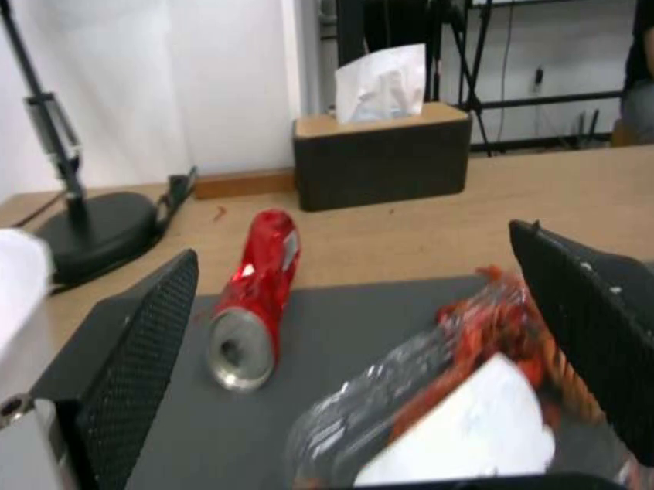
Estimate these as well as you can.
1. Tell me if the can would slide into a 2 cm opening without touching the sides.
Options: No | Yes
No
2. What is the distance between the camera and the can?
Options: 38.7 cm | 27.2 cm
27.2 cm
